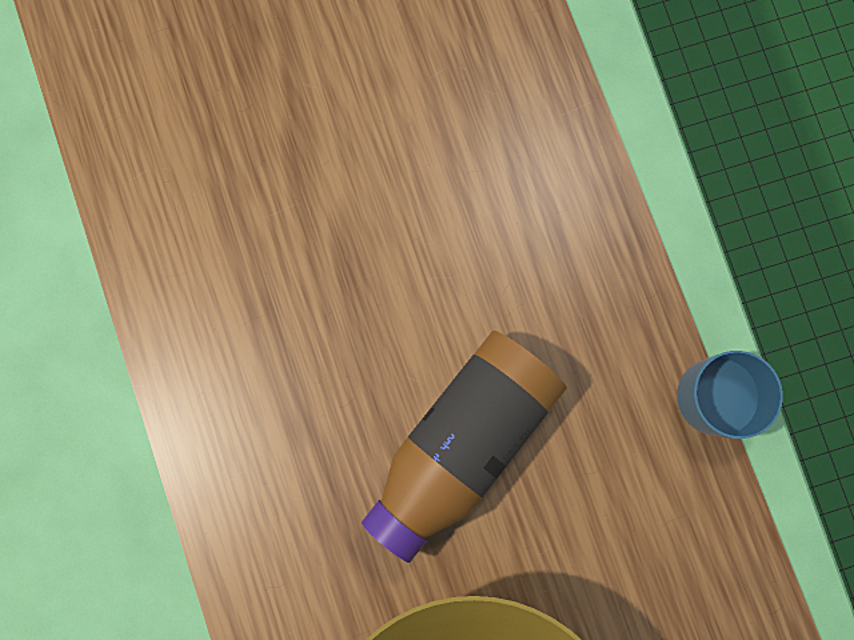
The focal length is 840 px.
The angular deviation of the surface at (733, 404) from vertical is 90°.
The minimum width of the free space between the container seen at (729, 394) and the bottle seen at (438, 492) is 59 mm.
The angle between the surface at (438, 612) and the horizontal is 62°.
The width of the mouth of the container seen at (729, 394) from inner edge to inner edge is 39 mm.
